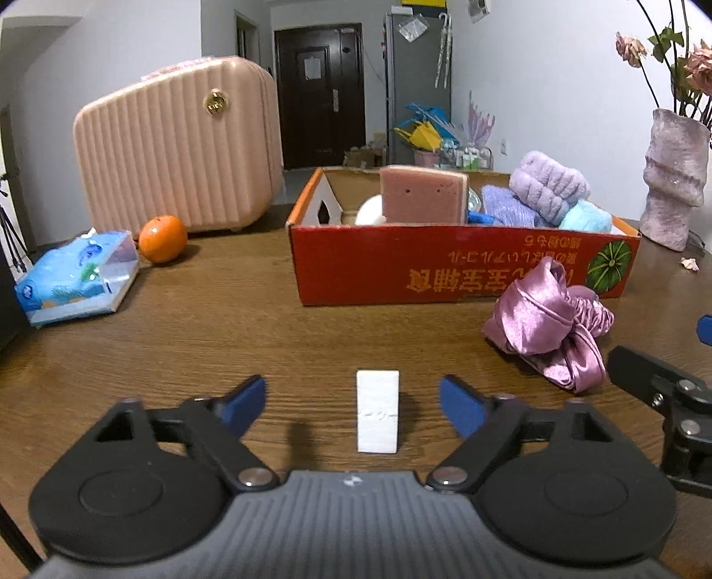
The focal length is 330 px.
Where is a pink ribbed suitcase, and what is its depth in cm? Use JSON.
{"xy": [177, 147], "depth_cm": 34.5}
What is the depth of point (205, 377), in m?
0.207
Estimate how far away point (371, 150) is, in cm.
388.4
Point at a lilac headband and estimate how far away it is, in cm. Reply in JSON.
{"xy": [549, 182], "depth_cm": 25.7}
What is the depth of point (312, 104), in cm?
395.2
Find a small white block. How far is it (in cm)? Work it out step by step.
Position in the image: (377, 416)
Edges: (357, 411), (398, 411)
Size in the image = 398 - 357 = 41 px
Physical size ≈ 2.1 cm
Depth = focal length * physical size / size in the image = 330 * 2.1 / 41 = 16.9 cm
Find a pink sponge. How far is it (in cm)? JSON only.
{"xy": [423, 194], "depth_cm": 25.3}
